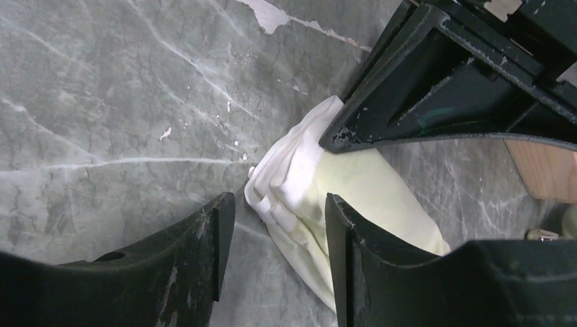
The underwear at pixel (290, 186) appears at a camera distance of 15.4cm.
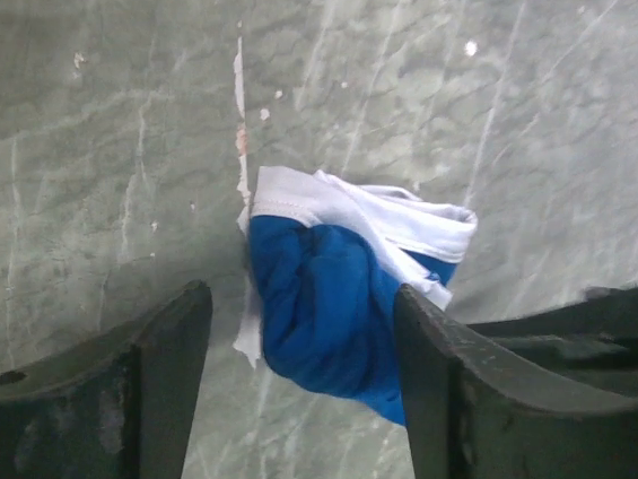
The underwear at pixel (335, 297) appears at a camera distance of 14.7cm.
